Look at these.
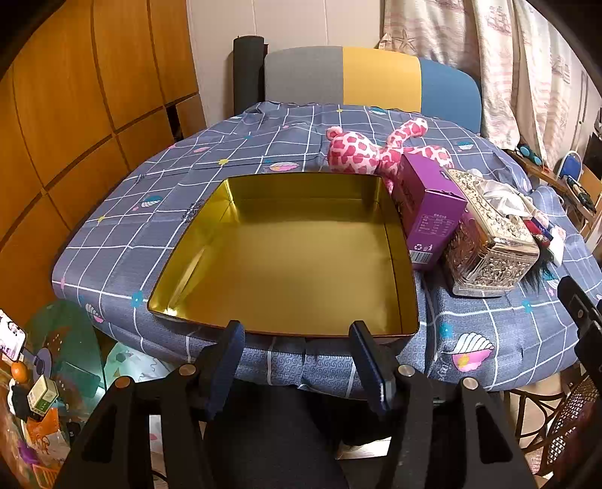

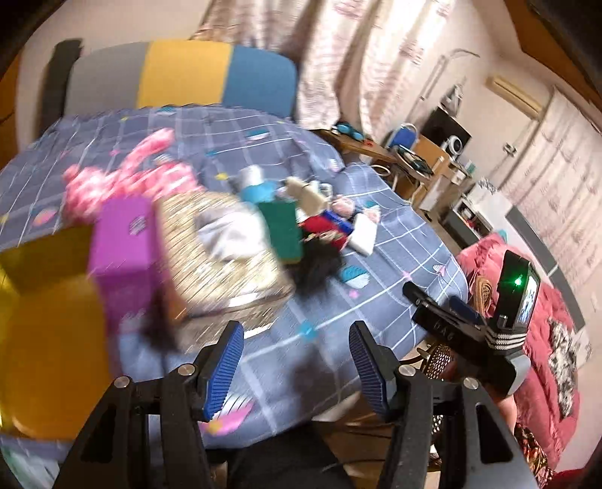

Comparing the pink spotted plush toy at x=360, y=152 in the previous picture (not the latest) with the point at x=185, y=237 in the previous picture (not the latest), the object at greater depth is the pink spotted plush toy at x=360, y=152 in the previous picture (not the latest).
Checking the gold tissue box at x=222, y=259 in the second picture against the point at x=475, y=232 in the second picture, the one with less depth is the gold tissue box at x=222, y=259 in the second picture.
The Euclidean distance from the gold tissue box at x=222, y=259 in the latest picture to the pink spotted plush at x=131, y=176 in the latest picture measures 21.4 cm.
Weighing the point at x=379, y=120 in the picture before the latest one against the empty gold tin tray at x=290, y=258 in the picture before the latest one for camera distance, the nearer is the empty gold tin tray at x=290, y=258 in the picture before the latest one.
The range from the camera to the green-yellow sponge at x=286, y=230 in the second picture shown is 36.1 cm.
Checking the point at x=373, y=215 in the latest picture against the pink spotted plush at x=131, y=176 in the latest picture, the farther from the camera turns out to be the point at x=373, y=215 in the latest picture.
